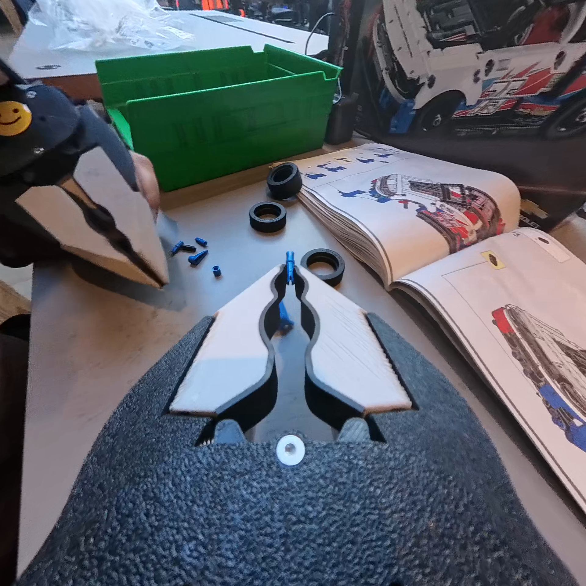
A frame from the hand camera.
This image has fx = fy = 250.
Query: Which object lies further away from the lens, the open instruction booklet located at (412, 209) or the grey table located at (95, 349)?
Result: open instruction booklet
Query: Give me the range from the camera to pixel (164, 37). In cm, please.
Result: 51
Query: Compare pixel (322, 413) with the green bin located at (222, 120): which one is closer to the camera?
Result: pixel (322, 413)
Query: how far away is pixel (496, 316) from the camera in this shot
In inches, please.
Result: 8
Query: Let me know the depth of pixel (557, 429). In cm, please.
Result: 15
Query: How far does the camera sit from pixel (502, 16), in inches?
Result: 10
